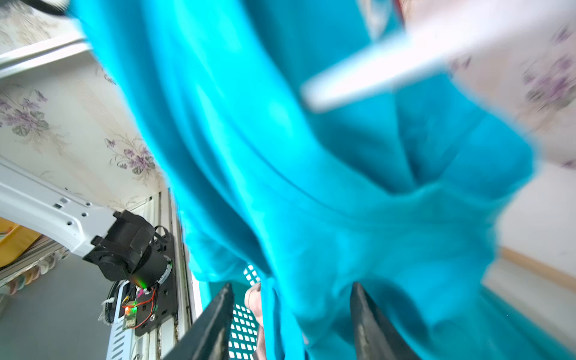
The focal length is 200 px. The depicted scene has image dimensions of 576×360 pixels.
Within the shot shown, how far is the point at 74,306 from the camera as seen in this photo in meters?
0.421

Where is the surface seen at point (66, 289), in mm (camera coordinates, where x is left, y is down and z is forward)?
(510, 236, 458)

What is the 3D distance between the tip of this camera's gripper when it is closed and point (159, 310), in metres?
0.396

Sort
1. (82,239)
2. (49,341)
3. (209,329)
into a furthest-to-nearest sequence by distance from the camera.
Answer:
(49,341)
(82,239)
(209,329)

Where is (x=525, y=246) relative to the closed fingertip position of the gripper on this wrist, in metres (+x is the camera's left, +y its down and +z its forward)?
(-0.353, 0.045, 0.208)

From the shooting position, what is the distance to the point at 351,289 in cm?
10.2

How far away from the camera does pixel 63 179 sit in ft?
1.737

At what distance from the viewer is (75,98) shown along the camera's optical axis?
1.552 feet

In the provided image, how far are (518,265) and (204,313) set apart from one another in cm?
42.0

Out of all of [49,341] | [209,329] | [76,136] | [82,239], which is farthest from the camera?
[76,136]

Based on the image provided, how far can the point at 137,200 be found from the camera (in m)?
0.639

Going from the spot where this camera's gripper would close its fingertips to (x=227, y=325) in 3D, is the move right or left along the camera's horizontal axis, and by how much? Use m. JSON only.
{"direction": "left", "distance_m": 0.026}

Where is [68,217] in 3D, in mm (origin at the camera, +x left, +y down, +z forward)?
(323, 53, 293)

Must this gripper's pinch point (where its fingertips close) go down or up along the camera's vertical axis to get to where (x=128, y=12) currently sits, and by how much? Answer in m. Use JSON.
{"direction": "up", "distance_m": 0.095}

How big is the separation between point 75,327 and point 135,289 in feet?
0.394

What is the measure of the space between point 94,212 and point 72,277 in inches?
12.44

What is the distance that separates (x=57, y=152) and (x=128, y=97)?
26.95 inches

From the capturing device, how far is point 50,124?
1.552ft

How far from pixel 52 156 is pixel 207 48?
72.0 centimetres

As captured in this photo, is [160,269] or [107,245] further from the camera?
[160,269]

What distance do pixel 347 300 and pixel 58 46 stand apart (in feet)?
2.165

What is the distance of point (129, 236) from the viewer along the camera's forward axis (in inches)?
13.37

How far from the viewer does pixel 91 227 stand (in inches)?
12.07

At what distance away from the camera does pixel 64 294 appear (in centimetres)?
45.0

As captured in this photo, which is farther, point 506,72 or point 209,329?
point 506,72

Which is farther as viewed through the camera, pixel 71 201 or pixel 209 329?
pixel 71 201

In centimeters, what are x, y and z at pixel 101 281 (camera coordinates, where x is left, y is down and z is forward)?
(42.2, 21.4, 45.0)
